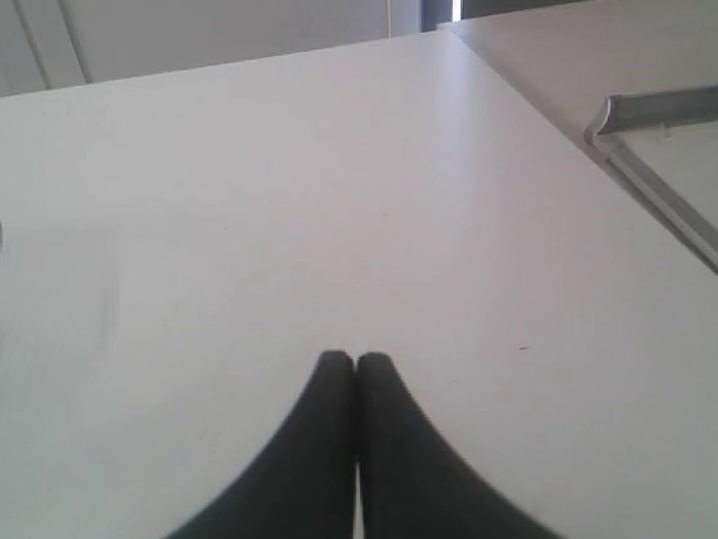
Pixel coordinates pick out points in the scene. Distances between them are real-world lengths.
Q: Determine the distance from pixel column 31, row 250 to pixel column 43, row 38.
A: about 66.6 cm
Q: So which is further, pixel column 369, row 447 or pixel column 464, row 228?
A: pixel column 464, row 228
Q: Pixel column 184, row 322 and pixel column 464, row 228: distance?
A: about 18.6 cm
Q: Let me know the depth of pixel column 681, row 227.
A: about 39.8 cm
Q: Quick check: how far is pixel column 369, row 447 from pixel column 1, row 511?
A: about 25.6 cm
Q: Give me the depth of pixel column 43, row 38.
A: about 93.6 cm
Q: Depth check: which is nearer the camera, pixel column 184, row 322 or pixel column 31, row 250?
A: pixel column 184, row 322
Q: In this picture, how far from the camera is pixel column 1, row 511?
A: about 27.6 cm
